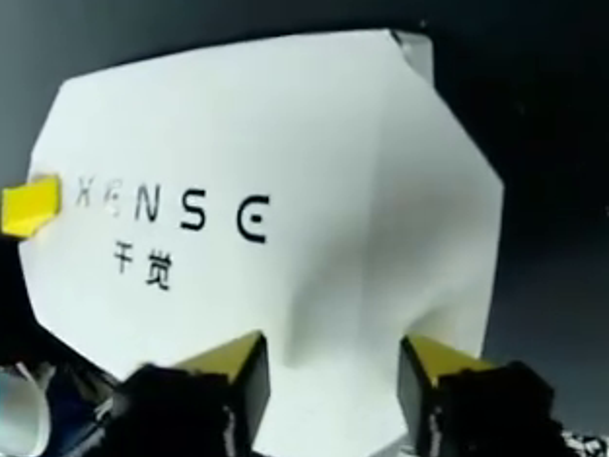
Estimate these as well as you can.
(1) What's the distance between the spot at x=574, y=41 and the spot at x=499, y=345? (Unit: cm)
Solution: Around 15cm.
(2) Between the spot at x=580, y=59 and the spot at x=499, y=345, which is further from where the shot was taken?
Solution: The more distant is the spot at x=499, y=345.
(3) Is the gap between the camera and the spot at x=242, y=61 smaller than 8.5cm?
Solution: No.
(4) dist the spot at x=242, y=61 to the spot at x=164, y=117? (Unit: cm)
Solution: Looks like 4cm.
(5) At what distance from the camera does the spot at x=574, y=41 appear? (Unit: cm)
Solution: 11cm from the camera.
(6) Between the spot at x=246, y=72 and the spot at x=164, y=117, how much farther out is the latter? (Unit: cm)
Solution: By about 2cm.
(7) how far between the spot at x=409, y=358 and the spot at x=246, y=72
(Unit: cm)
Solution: It's about 11cm.
